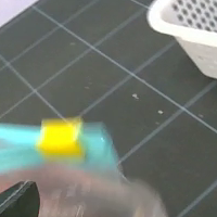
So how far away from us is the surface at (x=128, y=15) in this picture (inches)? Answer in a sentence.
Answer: The surface at (x=128, y=15) is at a depth of 26.5 in.
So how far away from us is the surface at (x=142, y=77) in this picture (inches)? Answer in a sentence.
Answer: The surface at (x=142, y=77) is at a depth of 22.2 in.
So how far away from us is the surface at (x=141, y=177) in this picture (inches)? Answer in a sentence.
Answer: The surface at (x=141, y=177) is at a depth of 18.0 in.
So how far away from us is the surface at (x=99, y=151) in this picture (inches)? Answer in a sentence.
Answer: The surface at (x=99, y=151) is at a depth of 5.7 in.
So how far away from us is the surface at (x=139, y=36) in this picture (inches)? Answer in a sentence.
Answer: The surface at (x=139, y=36) is at a depth of 24.7 in.
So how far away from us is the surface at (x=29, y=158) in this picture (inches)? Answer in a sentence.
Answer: The surface at (x=29, y=158) is at a depth of 5.8 in.
